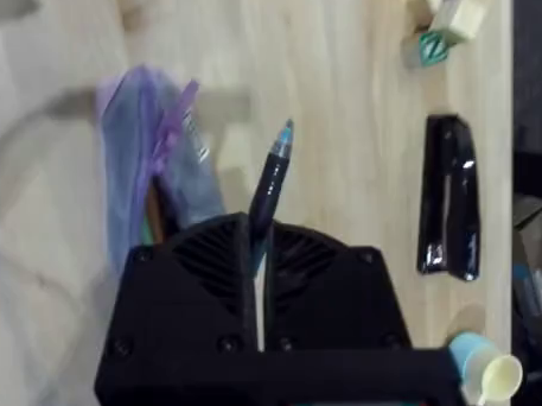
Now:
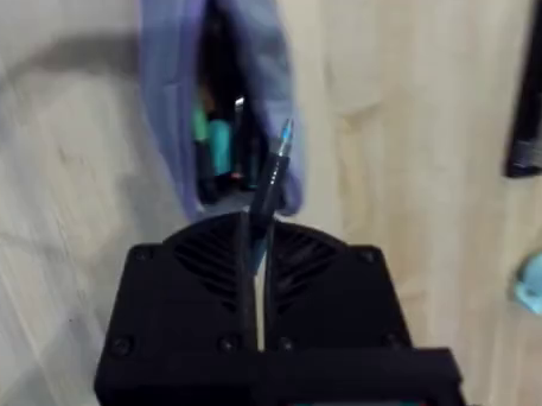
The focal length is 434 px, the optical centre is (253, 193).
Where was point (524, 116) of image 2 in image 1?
[428, 223]
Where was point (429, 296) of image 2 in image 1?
hidden
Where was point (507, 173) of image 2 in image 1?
[420, 269]
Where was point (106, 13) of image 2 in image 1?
[79, 171]
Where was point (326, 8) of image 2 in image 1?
[255, 154]
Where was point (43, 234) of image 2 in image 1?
[24, 345]
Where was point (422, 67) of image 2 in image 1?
[338, 190]
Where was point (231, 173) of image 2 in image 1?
hidden
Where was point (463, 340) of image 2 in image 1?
out of view
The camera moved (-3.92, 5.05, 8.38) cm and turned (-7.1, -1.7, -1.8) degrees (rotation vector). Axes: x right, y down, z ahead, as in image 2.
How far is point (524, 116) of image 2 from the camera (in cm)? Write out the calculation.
In image 1: (428, 223)
Lens distortion: small
Corrected for the turn = (428, 223) rotated by (7.1, 1.7, 1.8) degrees = (443, 175)
Parallax in x = 443 − 524 = -81 px
Pixels from centre = 443 − 253 = 190 px
Depth = (focal length × move right − pixels from centre × move ahead) ÷ parallax = (434 × (-3.92) − 190 × 8.38) ÷ (-81) = (-1701.28 − 1592.2) ÷ (-81) = -3293.48 ÷ (-81) = 40.7 cm
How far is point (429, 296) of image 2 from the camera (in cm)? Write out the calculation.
In image 1: hidden, so can't triangulate
Depth ≈ 45.7 cm
